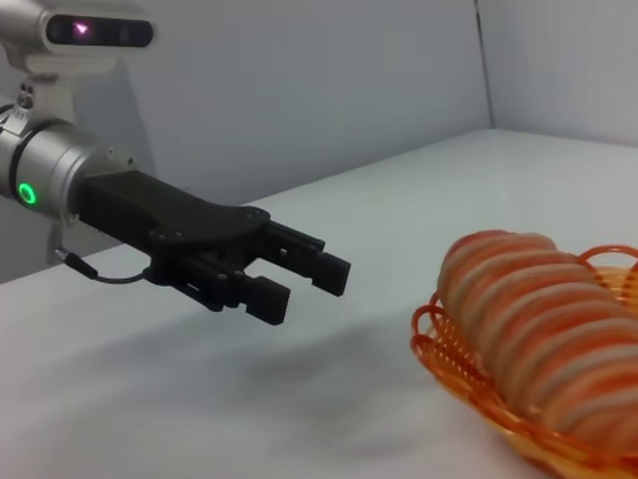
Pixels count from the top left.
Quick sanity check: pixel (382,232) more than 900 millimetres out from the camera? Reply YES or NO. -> NO
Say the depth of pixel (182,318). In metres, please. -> 0.613
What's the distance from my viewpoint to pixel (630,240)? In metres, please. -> 0.566
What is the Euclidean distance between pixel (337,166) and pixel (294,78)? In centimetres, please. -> 11.6
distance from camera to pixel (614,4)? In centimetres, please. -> 75.2
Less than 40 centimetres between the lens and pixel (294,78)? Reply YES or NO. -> NO
